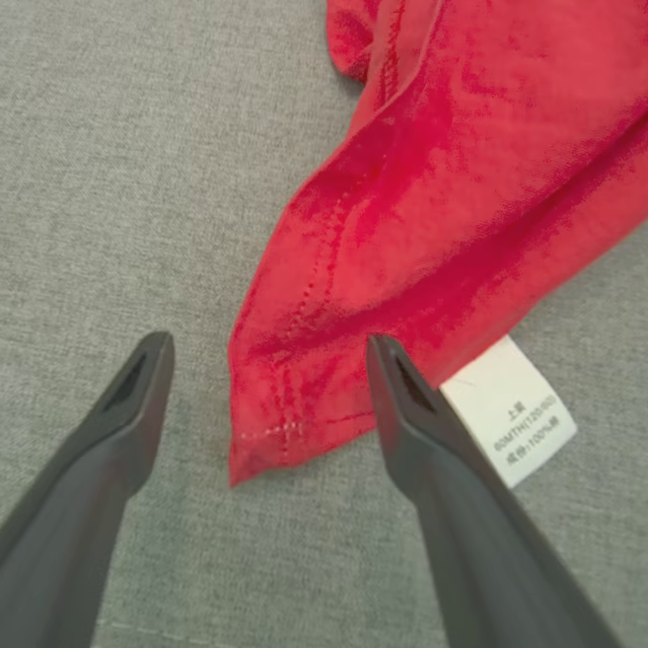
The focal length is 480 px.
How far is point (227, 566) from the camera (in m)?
0.116
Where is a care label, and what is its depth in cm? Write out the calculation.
Position in the image: (508, 412)
Opposite edges: (472, 361), (547, 460)
Apparent size = sqrt((547 - 472)^2 + (460 - 361)^2) = 124 px
Actual size ≈ 3.2 cm
Depth = focal length * actual size / apparent size = 480 * 3.2 / 124 = 12.4 cm
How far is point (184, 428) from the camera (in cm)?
12.4
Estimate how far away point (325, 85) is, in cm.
17.2
